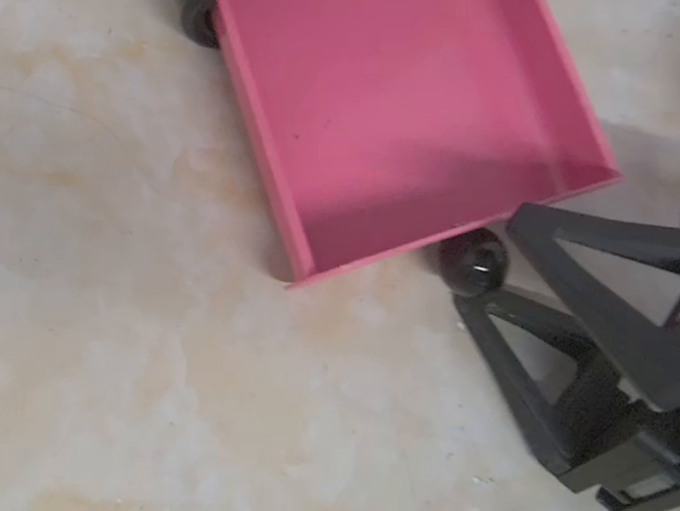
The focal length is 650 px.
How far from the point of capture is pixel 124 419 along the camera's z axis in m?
0.261

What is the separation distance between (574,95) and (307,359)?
0.561 feet

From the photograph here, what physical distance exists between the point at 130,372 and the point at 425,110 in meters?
0.186

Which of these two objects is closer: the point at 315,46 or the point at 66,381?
the point at 66,381

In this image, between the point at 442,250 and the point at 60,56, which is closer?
the point at 60,56

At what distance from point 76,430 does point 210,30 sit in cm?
17.8

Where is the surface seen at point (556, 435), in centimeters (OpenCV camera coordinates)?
(8.2, 6.7, 31.9)

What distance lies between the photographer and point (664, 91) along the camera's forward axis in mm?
440

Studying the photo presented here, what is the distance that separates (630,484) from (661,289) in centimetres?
6.8

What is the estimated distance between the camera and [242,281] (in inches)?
11.68

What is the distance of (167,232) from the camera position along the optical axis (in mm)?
285

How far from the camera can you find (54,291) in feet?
0.844

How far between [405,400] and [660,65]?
262mm

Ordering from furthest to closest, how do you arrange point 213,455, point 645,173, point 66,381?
point 645,173, point 213,455, point 66,381

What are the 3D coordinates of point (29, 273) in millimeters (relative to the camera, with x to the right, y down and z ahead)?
(-130, 9, 253)

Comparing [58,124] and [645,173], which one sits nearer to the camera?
[58,124]

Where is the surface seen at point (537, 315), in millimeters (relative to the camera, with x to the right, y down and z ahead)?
(80, 22, 330)

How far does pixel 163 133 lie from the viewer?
0.963ft

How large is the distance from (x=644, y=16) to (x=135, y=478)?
39.3cm

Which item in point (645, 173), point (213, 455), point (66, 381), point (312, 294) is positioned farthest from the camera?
point (645, 173)

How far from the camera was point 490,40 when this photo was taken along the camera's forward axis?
1.152ft

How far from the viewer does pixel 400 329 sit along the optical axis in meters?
0.327

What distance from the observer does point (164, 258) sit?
282mm
